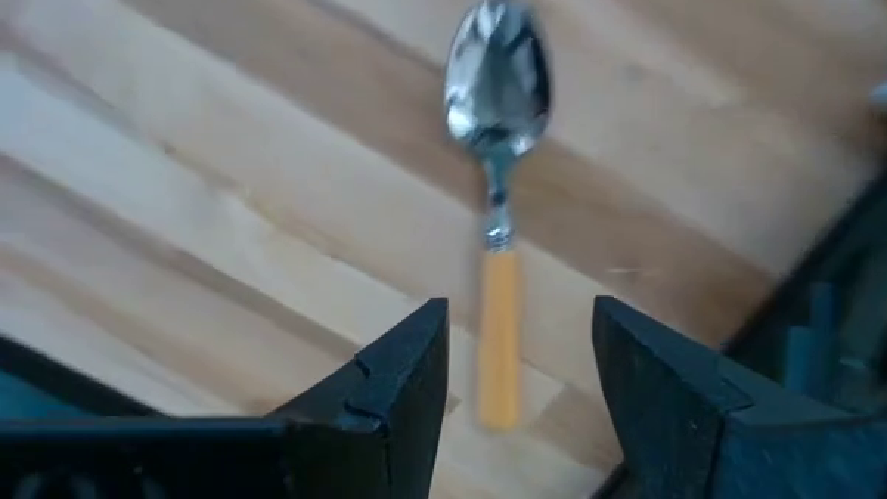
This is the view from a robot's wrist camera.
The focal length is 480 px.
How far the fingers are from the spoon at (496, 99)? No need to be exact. roughly 11 centimeters
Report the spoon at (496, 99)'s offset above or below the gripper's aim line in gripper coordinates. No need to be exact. 4 centimeters up
